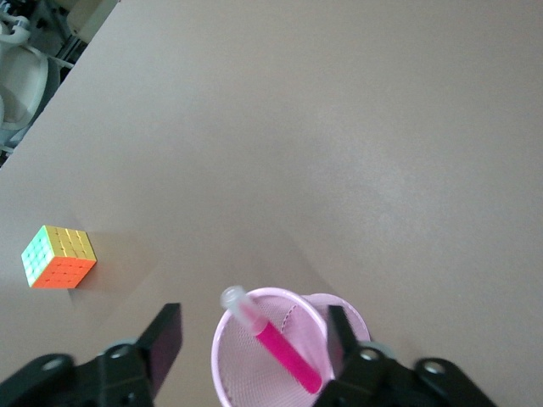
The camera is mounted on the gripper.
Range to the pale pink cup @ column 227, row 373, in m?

Estimated at 0.227 metres.

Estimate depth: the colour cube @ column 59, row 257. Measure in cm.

41.6 centimetres or so.

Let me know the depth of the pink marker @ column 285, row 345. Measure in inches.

The depth is 8.4 inches.

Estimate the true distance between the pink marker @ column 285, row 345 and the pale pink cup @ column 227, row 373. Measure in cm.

Roughly 4.9 centimetres.

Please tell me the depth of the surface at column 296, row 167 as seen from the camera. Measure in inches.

Its depth is about 13.2 inches.

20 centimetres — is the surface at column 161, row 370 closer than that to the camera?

Yes.

